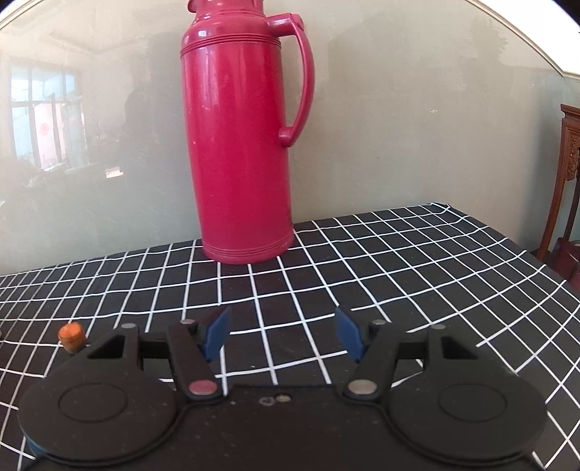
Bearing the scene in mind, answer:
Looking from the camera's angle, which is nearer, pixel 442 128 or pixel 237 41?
pixel 237 41

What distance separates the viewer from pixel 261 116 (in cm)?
26.9

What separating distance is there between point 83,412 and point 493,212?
0.81 m

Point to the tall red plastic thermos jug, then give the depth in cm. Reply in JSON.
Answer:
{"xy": [239, 145], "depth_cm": 27.7}

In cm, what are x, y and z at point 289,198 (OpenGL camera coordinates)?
(0.6, 6.1, -34.2)

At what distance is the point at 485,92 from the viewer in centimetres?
41.4

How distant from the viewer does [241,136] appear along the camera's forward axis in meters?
0.27

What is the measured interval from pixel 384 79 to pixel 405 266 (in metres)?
0.32

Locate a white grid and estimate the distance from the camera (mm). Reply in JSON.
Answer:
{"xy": [399, 261], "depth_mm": 312}

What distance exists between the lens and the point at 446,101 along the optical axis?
1.346 ft

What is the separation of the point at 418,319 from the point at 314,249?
16.7 centimetres

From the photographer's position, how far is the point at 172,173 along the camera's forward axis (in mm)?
374

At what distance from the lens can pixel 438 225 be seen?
0.40m

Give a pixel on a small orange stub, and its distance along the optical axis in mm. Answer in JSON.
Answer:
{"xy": [71, 335], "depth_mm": 181}

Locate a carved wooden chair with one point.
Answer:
(556,193)

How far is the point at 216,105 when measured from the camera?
257mm

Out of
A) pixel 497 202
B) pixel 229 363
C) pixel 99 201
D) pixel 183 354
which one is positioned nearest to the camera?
pixel 183 354

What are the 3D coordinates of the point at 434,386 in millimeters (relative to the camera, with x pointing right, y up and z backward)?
(36, -34, -52)

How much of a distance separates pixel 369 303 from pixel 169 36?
443mm

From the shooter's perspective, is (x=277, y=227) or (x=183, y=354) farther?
(x=277, y=227)

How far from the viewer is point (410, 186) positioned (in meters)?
0.47
